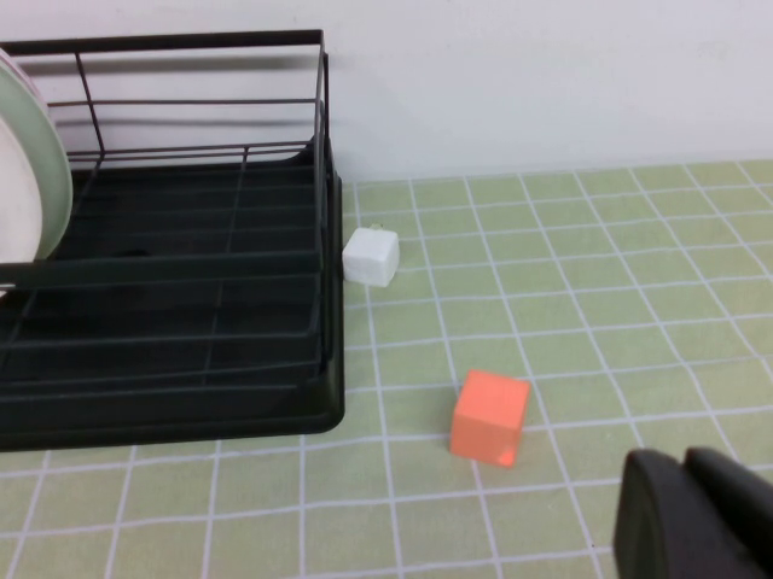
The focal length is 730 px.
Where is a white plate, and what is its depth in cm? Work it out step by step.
Pixel: (28, 120)
Opposite edges: (18, 78), (60, 238)
Span in pixels = sqrt((60 - 18)^2 + (238 - 78)^2) = 165 px
Physical span ≈ 10.7 cm
Distance = focal length * physical span / span in pixels = 730 * 10.7 / 165 = 47.3 cm
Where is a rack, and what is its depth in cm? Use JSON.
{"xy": [181, 319], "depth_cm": 48.8}
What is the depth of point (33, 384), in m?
0.430
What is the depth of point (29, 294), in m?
0.505
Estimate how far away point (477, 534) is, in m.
0.386
